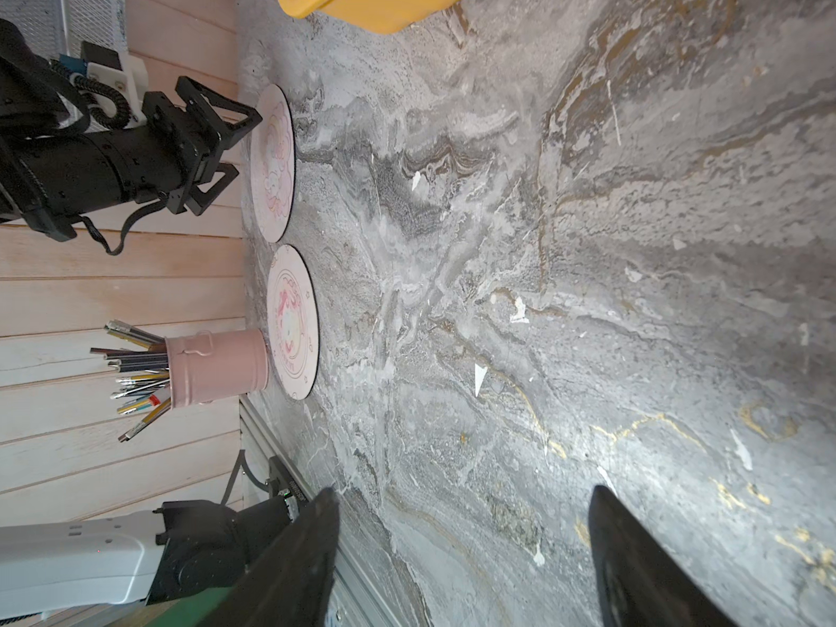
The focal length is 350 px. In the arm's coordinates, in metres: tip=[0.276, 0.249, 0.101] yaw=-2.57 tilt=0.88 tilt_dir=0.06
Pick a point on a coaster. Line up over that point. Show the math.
Coaster: at (291, 293)
Where the gripper would land: (618, 418)
Gap right in the picture: about -0.408 m
Gap up in the picture: about 0.037 m
Picture right, in the arm's axes = (cos(yaw), sin(yaw)) = (cos(-2.57), sin(-2.57)) = (-0.841, -0.541)
Picture up, in the arm's axes = (-sin(yaw), cos(yaw)) = (0.541, -0.841)
Move = gap right * picture right + gap up * picture up = -0.408 * (-0.841, -0.541) + 0.037 * (0.541, -0.841) = (0.363, 0.190) m
Target = tip + move = (0.276, 0.249) + (0.363, 0.190) = (0.639, 0.439) m
Length of the move = sqrt(0.363^2 + 0.190^2) = 0.410 m
Lined up before the move (within 0.02 m)? 0.410 >= 0.02, so no
